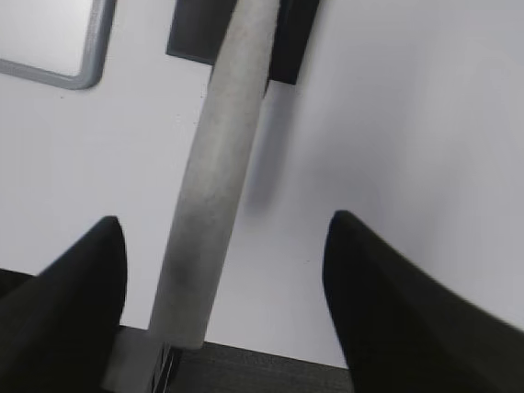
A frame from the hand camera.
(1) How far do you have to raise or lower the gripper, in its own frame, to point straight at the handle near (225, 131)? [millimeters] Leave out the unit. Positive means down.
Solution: -27
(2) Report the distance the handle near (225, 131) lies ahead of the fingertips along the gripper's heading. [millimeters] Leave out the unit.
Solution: 17
